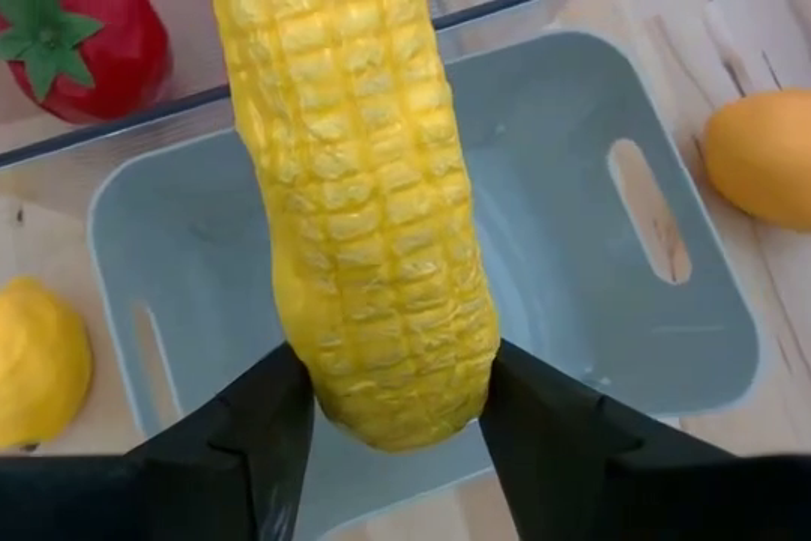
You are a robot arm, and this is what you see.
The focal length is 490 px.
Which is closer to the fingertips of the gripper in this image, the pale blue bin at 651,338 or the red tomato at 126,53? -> The pale blue bin.
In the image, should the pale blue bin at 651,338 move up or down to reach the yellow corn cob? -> Up.
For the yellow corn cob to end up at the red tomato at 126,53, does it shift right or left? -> Left.
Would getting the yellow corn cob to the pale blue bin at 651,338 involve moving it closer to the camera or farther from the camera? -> Farther.
